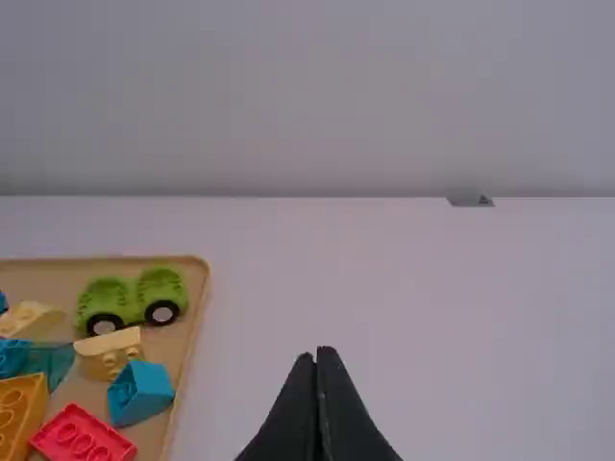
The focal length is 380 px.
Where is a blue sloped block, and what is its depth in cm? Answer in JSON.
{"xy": [141, 391], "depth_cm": 25.8}
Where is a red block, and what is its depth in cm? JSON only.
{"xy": [84, 437], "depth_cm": 24.5}
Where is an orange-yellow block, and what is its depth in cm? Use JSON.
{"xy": [19, 413], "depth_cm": 25.2}
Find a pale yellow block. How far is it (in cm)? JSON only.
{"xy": [110, 352], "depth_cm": 28.2}
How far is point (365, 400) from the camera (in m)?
0.288
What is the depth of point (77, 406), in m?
0.261
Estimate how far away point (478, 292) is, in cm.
39.2
